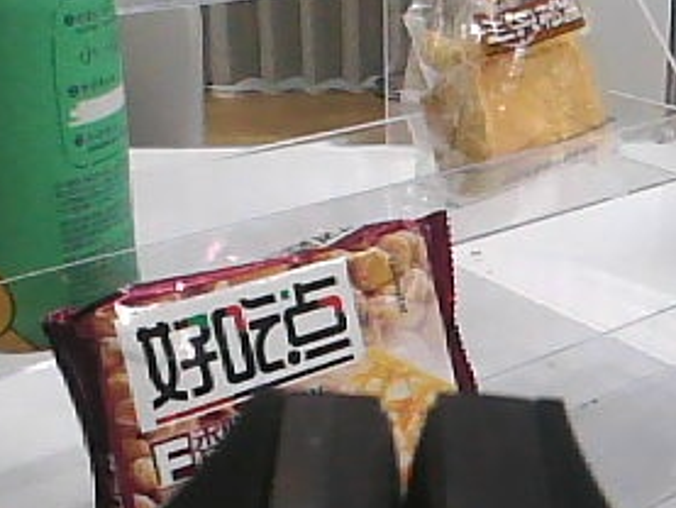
For this image, determine the depth of the green bottle at 6,42. Round it.
14 in
For this image, determine the depth of the point at 562,157. Round it.
20 in
For this image, determine the depth of the bread at 511,79. Round it.
19 in
For this image, determine the depth of the point at 523,89. Round it.
19 in
For this image, determine the depth of the point at 562,348. Round it.
24 in
For this image, determine the depth of the point at 13,169. Round it.
14 in
is the point at 30,247 further away than 8 in from cam
Yep
